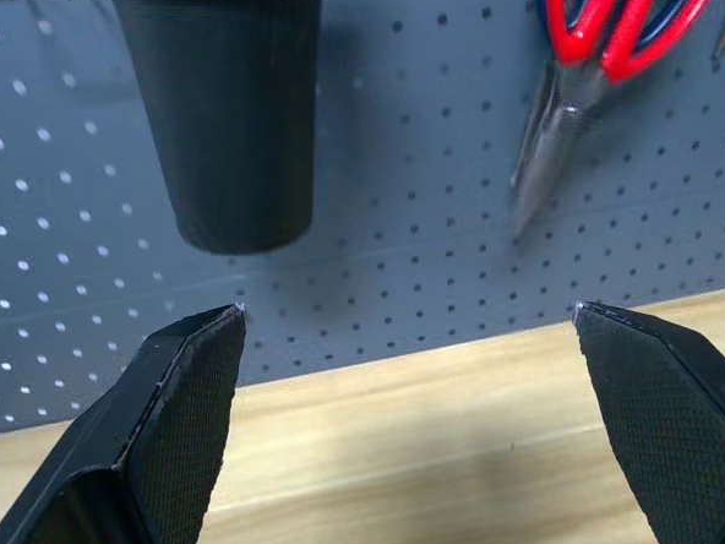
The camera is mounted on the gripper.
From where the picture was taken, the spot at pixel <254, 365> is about 36.6 centimeters away.
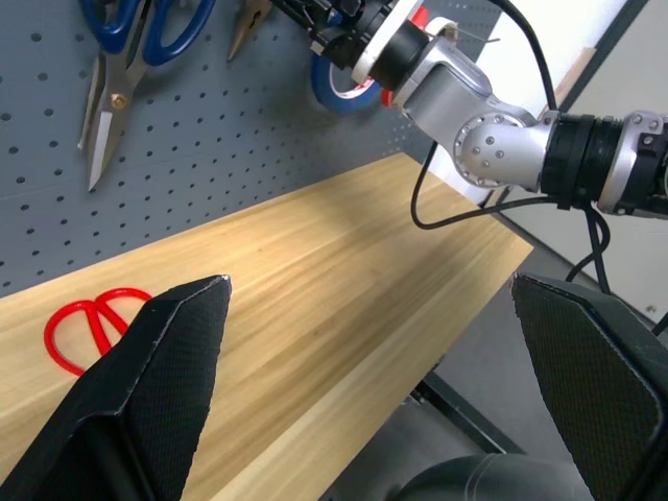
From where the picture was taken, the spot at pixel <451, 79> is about 28.7 centimeters away.
